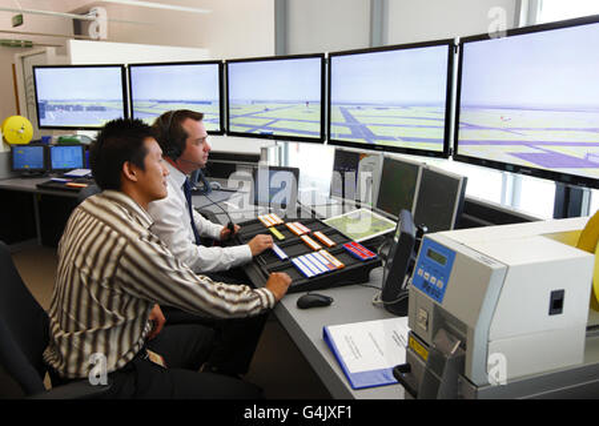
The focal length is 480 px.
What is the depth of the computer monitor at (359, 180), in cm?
216.4
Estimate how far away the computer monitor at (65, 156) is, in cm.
356.8
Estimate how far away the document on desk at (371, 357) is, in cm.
110.0
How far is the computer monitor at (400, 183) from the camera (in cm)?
183.4
